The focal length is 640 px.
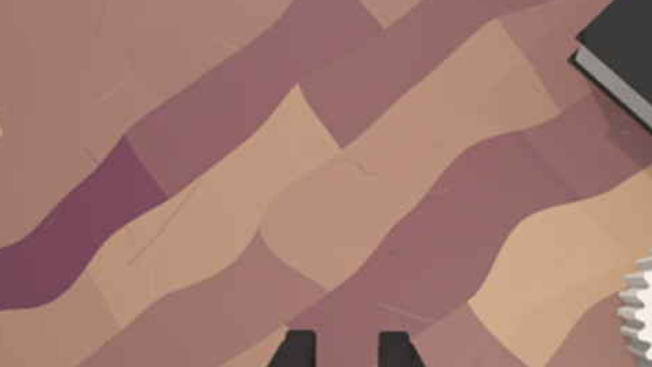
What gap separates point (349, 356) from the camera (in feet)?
0.679

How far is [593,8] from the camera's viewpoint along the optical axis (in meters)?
0.206

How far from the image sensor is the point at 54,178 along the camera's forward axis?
9.60 inches

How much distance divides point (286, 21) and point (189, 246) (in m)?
0.086

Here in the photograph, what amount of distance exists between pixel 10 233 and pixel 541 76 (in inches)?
7.81

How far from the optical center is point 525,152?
0.670ft

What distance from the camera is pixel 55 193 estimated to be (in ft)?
0.796

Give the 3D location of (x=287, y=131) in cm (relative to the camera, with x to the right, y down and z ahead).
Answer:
(-1.3, -1.8, 22.5)

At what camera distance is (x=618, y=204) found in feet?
0.639

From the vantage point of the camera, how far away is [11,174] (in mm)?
249

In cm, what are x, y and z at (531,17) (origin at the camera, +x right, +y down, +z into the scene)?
(6.7, -5.4, 21.1)

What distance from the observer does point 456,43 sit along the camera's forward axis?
21.5 centimetres

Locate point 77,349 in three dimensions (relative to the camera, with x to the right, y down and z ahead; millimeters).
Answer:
(-88, 59, 230)

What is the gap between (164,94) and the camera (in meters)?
0.238

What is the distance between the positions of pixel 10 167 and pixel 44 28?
5.6 cm
